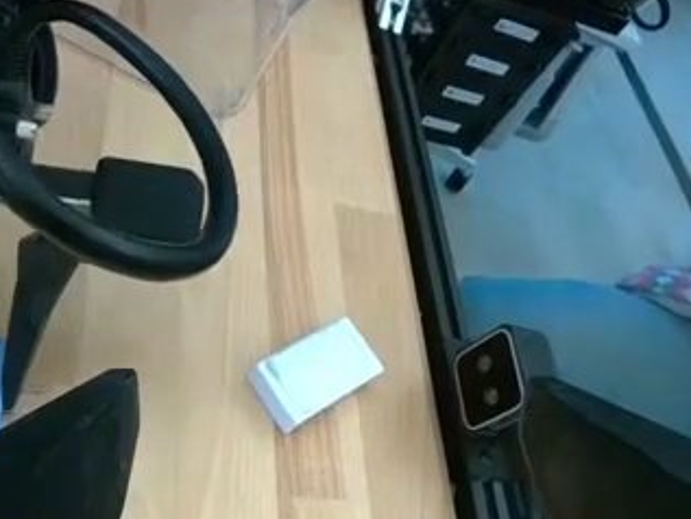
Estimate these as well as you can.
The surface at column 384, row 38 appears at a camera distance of 0.553 metres.
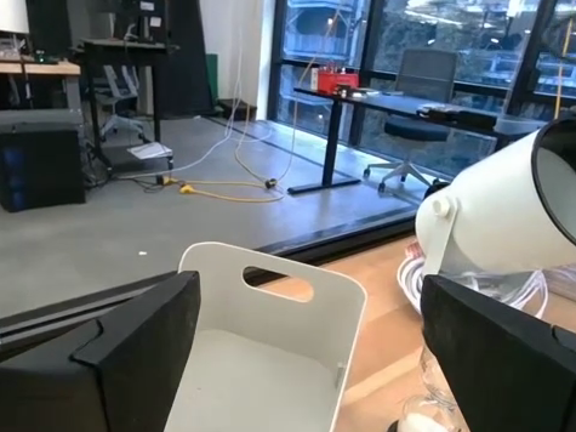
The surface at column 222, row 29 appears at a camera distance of 5.020 metres.
